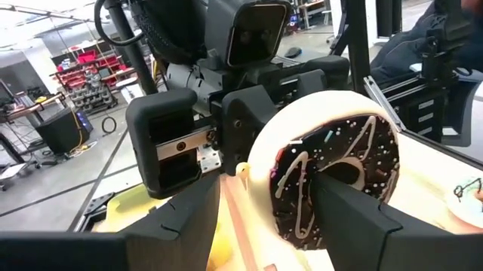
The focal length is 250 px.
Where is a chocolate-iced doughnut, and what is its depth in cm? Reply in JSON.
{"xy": [329, 135], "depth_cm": 9.0}
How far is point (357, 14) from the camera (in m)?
0.510
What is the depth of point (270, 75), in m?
0.177
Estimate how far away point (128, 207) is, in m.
0.524
